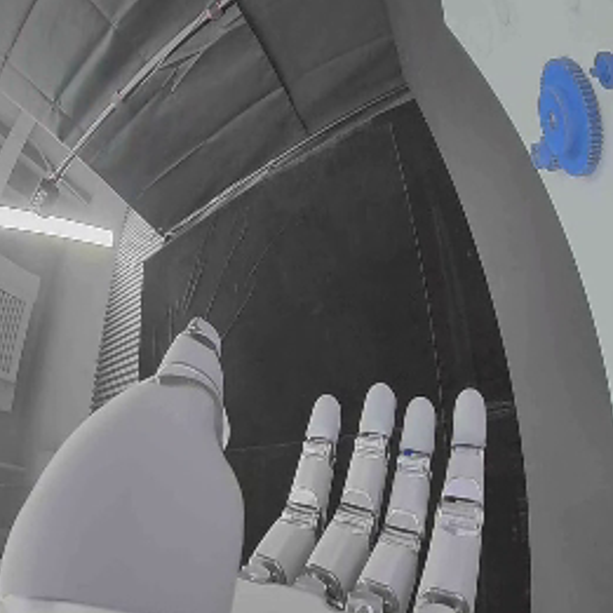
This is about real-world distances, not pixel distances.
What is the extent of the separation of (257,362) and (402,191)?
1.918 feet

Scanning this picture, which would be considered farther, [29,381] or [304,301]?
[29,381]

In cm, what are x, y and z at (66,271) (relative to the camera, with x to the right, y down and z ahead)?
(-181.9, -31.2, 202.6)

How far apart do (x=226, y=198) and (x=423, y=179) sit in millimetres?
762

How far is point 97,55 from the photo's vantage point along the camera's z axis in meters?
0.862

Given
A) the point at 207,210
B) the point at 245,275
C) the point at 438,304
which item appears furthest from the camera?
the point at 207,210

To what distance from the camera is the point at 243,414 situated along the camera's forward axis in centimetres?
88.6

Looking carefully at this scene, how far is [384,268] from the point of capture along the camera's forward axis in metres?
0.885

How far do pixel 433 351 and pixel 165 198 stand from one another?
119.9 cm

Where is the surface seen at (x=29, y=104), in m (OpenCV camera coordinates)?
(-1.007, -0.722, 0.879)

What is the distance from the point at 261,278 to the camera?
1.017 metres

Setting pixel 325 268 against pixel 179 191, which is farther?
pixel 179 191

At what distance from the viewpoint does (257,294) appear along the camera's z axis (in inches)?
39.50

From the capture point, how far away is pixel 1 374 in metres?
1.336

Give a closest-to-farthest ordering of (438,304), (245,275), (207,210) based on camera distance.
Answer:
(438,304) → (245,275) → (207,210)

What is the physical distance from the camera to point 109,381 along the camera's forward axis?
1.246 metres

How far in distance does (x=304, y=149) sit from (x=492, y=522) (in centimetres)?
111.6

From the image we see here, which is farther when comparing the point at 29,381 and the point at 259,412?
the point at 29,381

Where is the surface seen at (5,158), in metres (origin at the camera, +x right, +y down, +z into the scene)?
(-2.177, -1.089, 1.681)

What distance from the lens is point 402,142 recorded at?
96.0 centimetres

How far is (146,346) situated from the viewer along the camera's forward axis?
1.142 metres

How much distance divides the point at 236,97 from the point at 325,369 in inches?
33.27

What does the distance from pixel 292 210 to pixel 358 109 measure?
0.433 m
